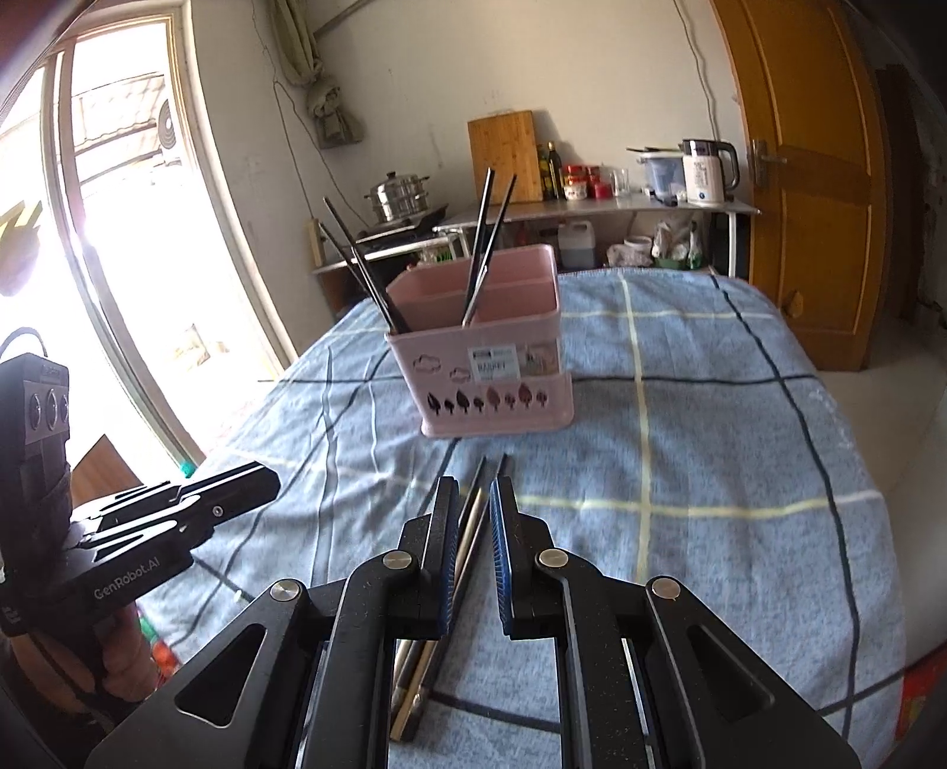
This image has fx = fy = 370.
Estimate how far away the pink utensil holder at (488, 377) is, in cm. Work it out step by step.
Physical size ≈ 13.8 cm
Edge pixels: (396, 357), (560, 335)
Size in pixels = sqrt((560 - 396)^2 + (357 - 335)^2) = 165 px
Distance = focal length * physical size / size in pixels = 370 * 13.8 / 165 = 30.9 cm
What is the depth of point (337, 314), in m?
1.686
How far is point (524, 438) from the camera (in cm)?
31.7
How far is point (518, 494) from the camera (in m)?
0.272
